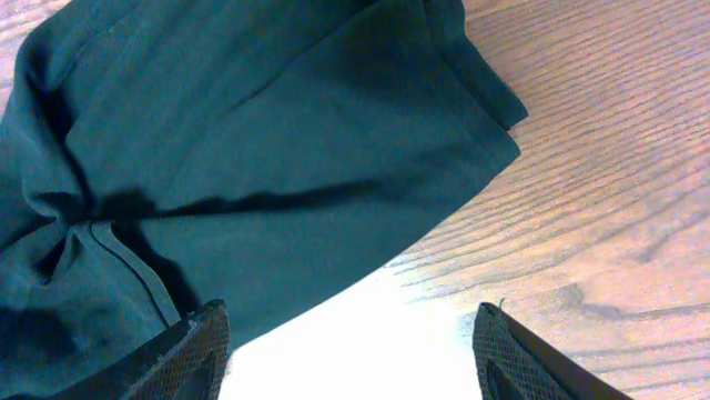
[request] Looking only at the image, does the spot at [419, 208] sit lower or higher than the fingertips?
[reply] Higher.
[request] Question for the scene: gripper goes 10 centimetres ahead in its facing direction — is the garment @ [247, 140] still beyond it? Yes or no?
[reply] Yes.
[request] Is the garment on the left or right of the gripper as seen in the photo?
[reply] Left.
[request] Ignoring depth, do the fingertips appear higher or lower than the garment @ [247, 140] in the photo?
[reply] Lower.
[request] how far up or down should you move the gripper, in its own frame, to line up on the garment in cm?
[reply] 0.9 centimetres up.
